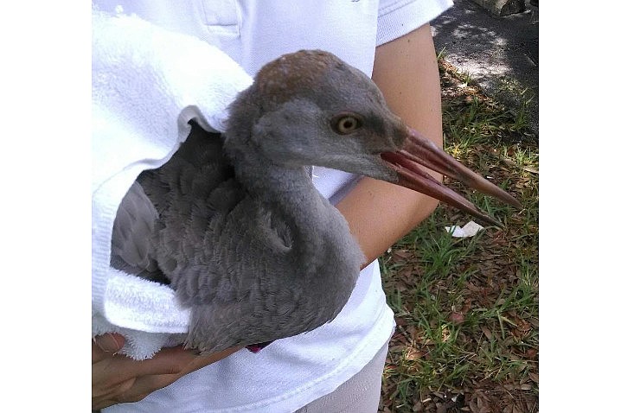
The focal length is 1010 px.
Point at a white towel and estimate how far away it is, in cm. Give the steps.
Location: (138, 143)
Opposite edges: (125, 353), (156, 27)
Span in the image = √((156 − 125)² + (353 − 27)²) = 327 px
Real span ≈ 28.0 cm
Distance from the camera = focal length × real span ÷ span in the image = 1010 × 28.0 ÷ 327 = 86.5 cm
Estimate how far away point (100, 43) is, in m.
0.878
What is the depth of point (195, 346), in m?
0.910
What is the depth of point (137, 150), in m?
0.834
